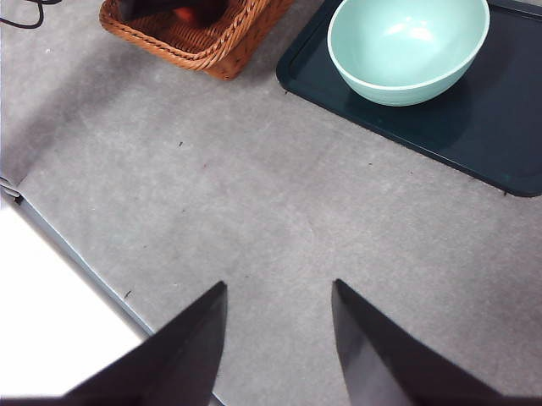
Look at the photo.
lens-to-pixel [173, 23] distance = 0.46 metres
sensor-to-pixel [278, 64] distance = 0.39 metres
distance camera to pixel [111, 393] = 0.07 metres
